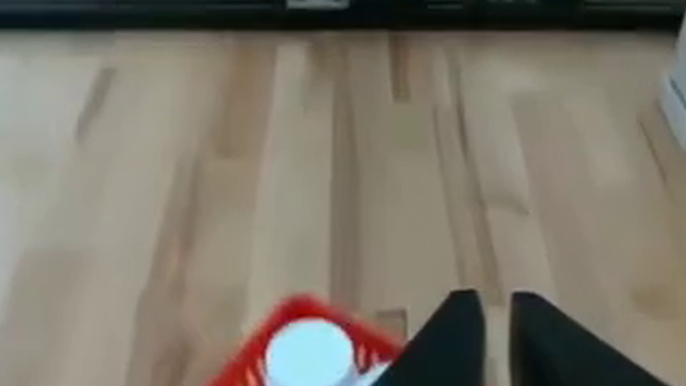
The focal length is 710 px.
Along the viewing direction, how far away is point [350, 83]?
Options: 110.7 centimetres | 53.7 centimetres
53.7 centimetres

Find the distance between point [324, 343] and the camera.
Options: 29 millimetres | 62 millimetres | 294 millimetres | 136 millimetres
294 millimetres

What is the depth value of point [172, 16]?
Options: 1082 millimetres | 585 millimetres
585 millimetres

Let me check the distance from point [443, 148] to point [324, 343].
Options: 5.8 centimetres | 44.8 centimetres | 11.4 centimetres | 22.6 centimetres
22.6 centimetres

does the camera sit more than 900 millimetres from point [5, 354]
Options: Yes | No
No

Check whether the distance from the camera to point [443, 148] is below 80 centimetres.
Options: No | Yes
Yes

